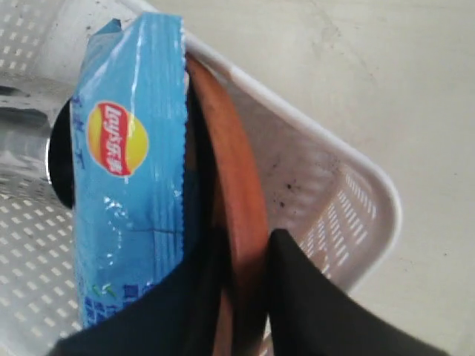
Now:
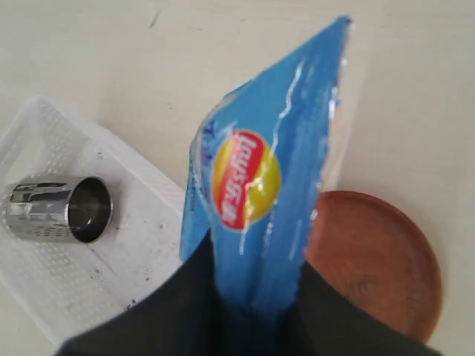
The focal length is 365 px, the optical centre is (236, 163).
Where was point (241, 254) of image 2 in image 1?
moved
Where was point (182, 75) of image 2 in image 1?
out of view
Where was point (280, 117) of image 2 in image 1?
moved
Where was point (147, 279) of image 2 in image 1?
hidden
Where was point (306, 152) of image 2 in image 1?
moved
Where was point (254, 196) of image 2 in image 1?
moved
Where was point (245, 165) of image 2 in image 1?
moved
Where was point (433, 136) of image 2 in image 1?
out of view
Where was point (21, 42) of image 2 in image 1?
out of view
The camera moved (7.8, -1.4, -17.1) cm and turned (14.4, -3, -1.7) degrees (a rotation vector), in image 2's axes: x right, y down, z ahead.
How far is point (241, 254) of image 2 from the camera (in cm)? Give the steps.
Match in image 1: it moved, so can't triangulate
Depth by eye ≈ 8.5 cm
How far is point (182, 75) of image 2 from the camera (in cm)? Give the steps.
Match in image 1: out of view, so can't triangulate
Depth by eye ≈ 38.7 cm
